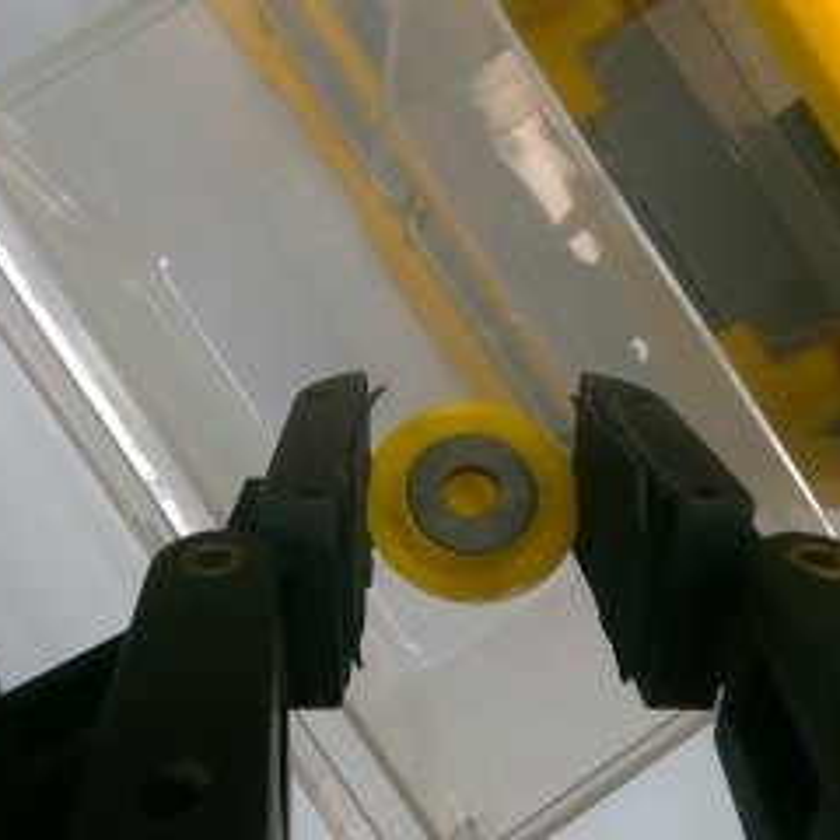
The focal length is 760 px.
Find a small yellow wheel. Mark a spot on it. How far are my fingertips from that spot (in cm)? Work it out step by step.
Where the fingertips would meet: at (471, 464), depth ≈ 11.2 cm
Small yellow wheel: at (470, 502), depth ≈ 9.6 cm
Ahead = object depth - fingertip depth = 9.6 - 11.2 = -1.6 cm
Right of the fingertips ≈ -0.1 cm
Down from the fingertips ≈ 0.4 cm
Distance = sqrt(ahead^2 + right^2 + down^2) = sqrt((-1.6)^2 + (-0.1)^2 + 0.4^2) = 1.7 cm
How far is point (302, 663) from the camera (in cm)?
7.9
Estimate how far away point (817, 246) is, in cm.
19.5
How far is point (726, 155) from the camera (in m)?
0.196
